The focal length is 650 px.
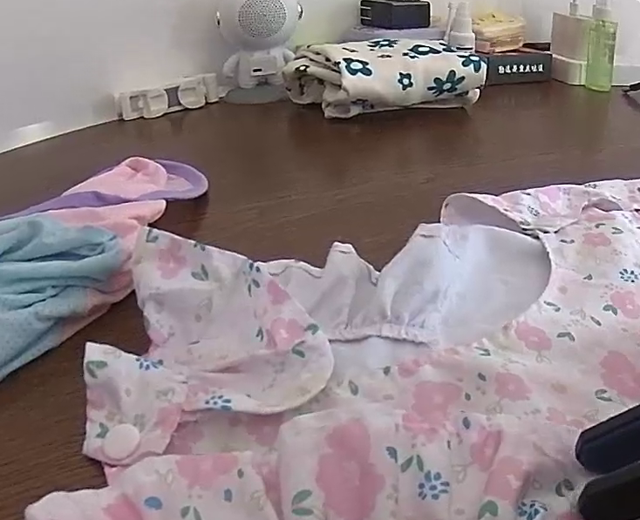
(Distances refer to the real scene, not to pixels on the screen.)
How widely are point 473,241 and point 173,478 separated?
0.659 ft

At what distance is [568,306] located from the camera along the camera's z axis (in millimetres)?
271

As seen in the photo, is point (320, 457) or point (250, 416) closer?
point (320, 457)

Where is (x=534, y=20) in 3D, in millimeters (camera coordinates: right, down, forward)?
(279, -342, 815)

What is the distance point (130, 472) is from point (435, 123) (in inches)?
17.67

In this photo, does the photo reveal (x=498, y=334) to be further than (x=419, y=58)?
No

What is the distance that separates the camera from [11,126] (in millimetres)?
633

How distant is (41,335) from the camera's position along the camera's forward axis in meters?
0.271

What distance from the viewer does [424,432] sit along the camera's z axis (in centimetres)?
18.7

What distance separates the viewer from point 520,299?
27.8cm

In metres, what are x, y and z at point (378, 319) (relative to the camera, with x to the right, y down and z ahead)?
(0.023, 0.023, 0.256)

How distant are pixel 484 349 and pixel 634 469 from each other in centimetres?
9.3

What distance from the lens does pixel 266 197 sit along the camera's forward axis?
414mm

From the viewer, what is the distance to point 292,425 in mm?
191

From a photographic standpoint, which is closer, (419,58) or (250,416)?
(250,416)

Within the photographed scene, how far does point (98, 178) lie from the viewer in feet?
1.399

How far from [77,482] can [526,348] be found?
0.177m
